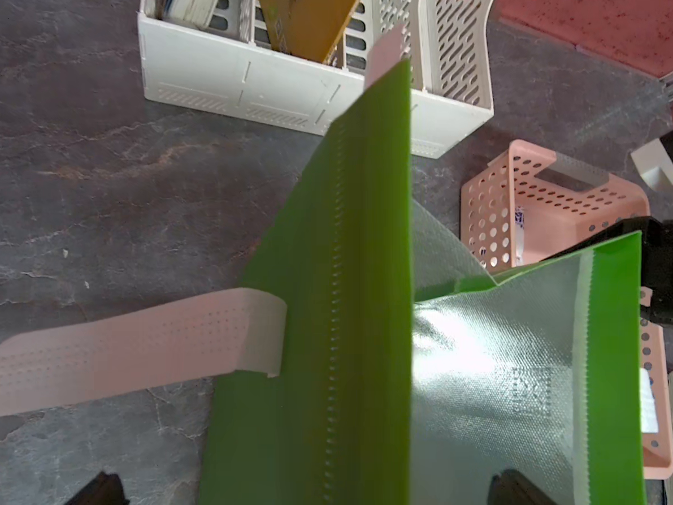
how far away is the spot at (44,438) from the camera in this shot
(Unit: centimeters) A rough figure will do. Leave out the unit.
26

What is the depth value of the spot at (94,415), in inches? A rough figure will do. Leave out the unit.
11

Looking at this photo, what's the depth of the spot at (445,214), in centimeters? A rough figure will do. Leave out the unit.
46

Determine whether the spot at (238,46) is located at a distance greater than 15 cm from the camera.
Yes

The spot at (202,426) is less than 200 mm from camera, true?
No

